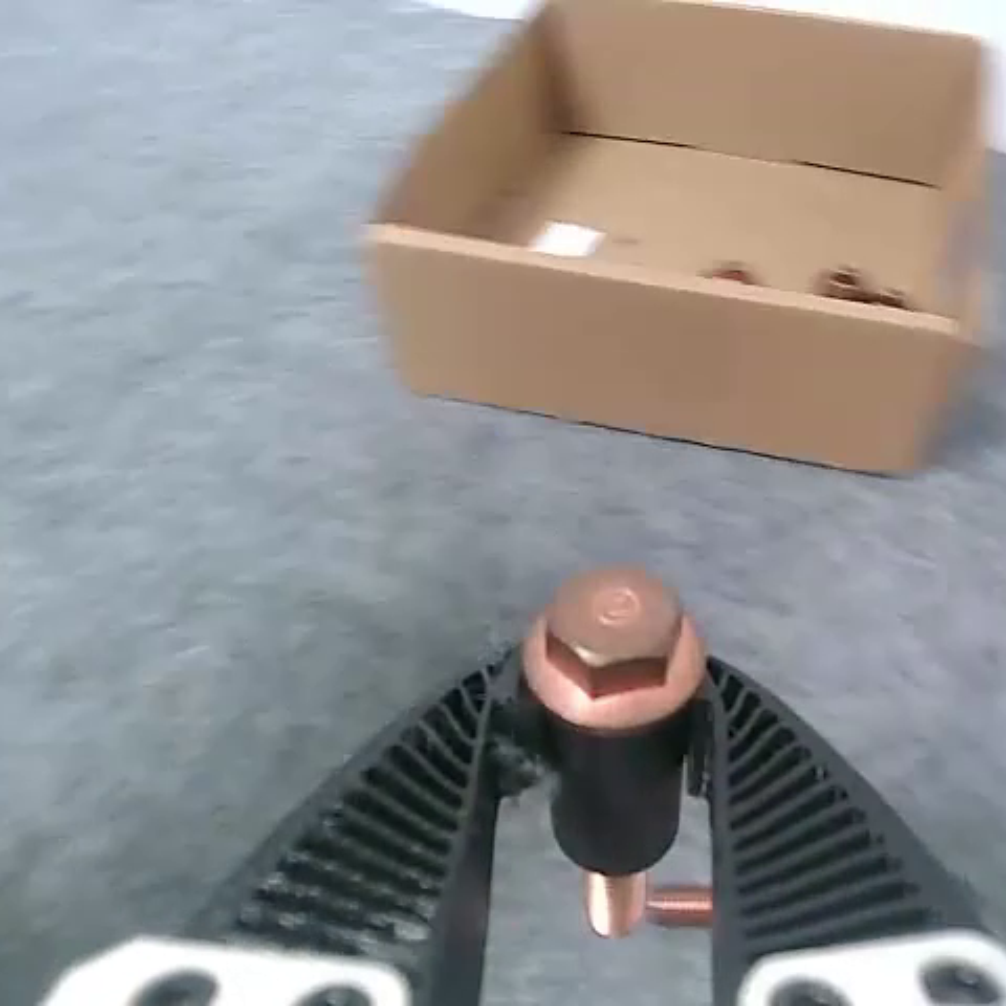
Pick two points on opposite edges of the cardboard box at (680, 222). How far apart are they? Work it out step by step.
Real size ~ 19.4 cm
Edge pixels: (394, 184), (988, 263)
Size in pixels = sqrt((988 - 394)**2 + (263 - 184)**2) = 599 px
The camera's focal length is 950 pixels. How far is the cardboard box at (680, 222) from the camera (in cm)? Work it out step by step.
Distance from the camera = focal length * real size / size in pixels = 950 * 19.4 / 599 = 30.8 cm
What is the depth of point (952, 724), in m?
0.267
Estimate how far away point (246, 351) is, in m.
0.347
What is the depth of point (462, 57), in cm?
48.2
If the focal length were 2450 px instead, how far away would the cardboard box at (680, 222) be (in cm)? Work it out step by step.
Distance from the camera = focal length * real size / size in pixels = 2450 * 19.4 / 599 = 79.3 cm
